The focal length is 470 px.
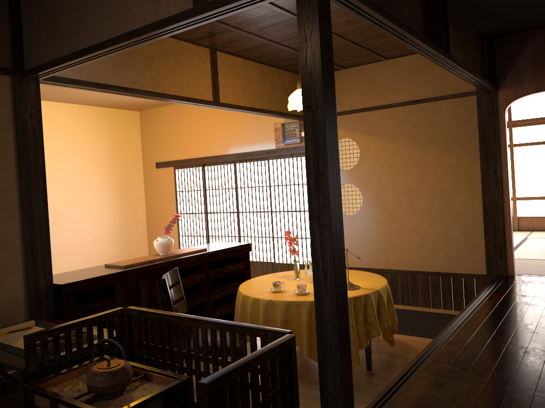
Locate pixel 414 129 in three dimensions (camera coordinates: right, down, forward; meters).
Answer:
(1.70, -0.73, 5.64)

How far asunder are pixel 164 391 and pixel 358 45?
13.7ft

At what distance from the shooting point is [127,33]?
8.65 feet

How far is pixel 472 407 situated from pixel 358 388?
4.60 feet

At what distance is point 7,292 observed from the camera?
10.4 feet

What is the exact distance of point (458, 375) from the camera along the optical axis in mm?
2676

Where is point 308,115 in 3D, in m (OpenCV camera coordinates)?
(0.15, -0.32, 1.99)

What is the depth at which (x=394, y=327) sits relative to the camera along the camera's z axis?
415 cm

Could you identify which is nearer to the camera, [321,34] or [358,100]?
[321,34]

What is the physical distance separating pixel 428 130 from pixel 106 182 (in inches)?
205

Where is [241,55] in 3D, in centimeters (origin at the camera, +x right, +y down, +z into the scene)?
(-35, -150, 524)

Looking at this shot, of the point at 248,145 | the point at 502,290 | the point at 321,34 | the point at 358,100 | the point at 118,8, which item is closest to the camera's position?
the point at 321,34

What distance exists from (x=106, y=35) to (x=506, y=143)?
166 inches

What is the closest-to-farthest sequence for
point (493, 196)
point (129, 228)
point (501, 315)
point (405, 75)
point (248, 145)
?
1. point (501, 315)
2. point (493, 196)
3. point (405, 75)
4. point (248, 145)
5. point (129, 228)

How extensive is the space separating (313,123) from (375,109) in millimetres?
4156

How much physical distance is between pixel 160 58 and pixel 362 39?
2076mm

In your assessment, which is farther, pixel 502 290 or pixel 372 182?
pixel 372 182

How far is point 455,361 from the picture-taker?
288 centimetres

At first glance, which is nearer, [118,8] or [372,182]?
[118,8]

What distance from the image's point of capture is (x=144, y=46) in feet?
13.7

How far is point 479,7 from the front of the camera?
13.5 feet

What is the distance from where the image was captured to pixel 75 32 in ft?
9.64

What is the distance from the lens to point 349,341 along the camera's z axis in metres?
2.04
